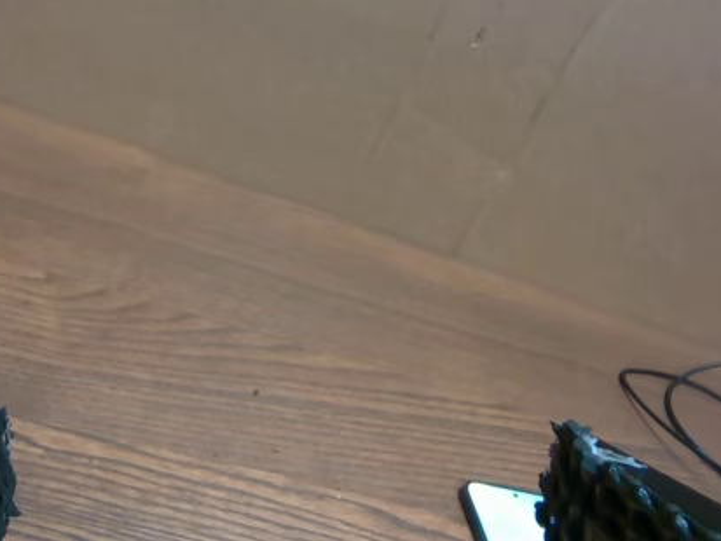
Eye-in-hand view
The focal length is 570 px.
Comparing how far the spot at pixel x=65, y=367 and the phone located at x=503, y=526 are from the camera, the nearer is the spot at pixel x=65, y=367.
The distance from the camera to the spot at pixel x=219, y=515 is 27.4 cm.
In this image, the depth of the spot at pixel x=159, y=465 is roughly 28.1 cm.
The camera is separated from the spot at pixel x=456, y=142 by 63.1 cm.
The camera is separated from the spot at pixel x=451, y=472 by 37.9 cm.
